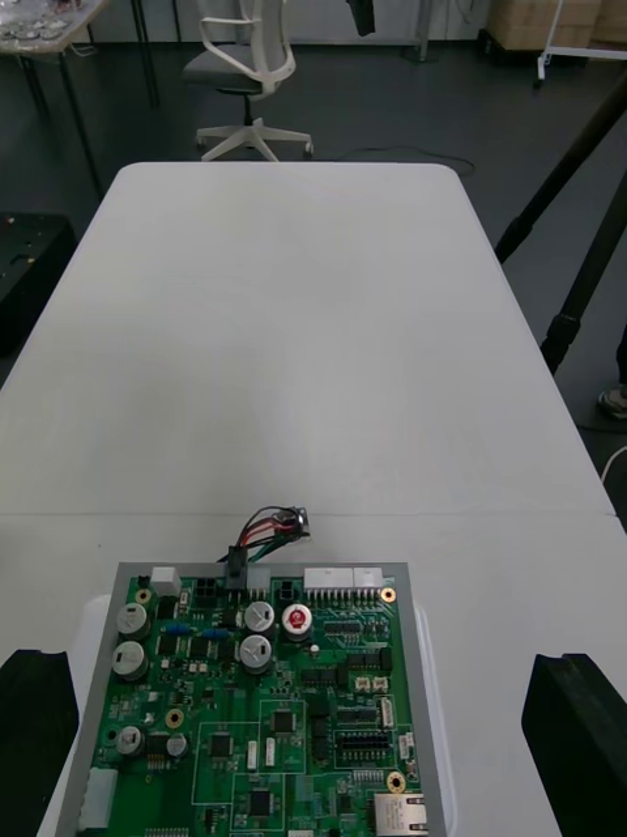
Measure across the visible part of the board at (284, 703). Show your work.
Real size ~ 17.2 cm
Opposite edges: (103, 703), (409, 703)
Apparent size = 409 - 103 = 306 px
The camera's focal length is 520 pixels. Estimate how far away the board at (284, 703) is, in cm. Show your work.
Depth = focal length * real size / apparent size = 520 * 17.2 / 306 = 29.2 cm
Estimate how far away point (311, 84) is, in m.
3.85
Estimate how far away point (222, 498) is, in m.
0.55
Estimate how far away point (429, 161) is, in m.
2.94
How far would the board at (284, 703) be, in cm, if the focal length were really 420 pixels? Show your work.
Depth = focal length * real size / apparent size = 420 * 17.2 / 306 = 23.6 cm
